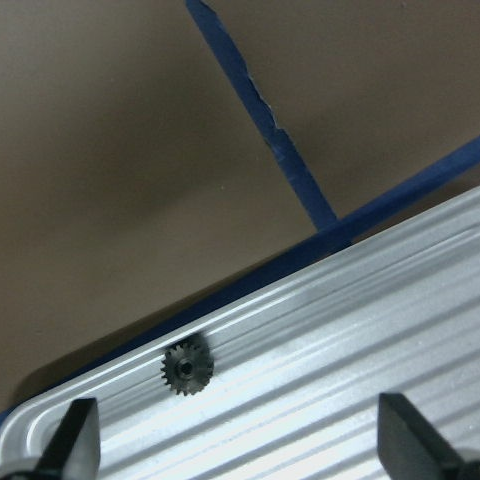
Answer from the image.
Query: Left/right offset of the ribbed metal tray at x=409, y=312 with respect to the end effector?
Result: Right by 7.7 cm.
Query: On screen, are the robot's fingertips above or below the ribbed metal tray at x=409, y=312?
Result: Below.
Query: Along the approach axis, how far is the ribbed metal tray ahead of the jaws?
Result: 4.2 cm.
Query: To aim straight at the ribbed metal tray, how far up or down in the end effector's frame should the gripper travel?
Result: Up by 2.2 cm.
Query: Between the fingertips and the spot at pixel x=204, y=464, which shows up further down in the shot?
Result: The spot at pixel x=204, y=464.
